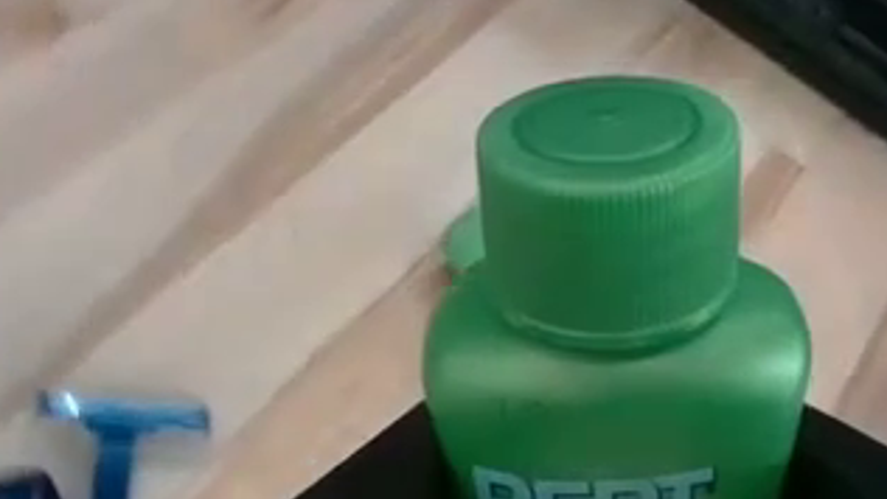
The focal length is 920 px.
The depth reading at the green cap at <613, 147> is 7.9 centimetres.
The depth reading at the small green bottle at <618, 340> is 8.1 centimetres.
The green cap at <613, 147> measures 2.3 centimetres across.
